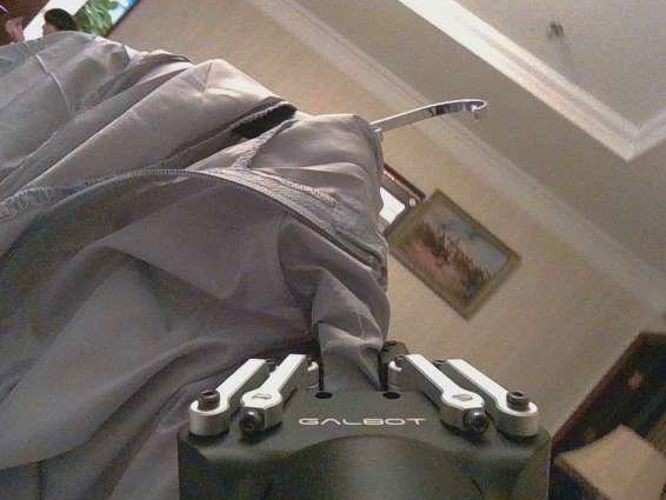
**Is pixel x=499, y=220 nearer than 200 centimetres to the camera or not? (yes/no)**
No.

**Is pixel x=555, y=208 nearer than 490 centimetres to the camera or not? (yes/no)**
Yes.

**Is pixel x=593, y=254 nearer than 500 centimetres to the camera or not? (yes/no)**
Yes.

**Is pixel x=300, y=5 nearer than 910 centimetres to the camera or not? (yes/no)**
Yes.

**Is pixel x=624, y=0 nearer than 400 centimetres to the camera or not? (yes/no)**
Yes.

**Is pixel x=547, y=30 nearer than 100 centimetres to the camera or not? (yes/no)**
No.

